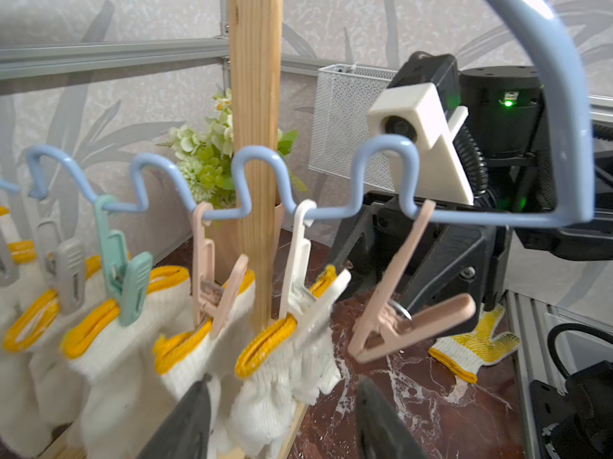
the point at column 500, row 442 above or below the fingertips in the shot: below
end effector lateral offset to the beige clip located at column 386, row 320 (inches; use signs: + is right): 2.1
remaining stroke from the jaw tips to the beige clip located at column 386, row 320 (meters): 0.048
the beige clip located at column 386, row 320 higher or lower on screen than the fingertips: higher
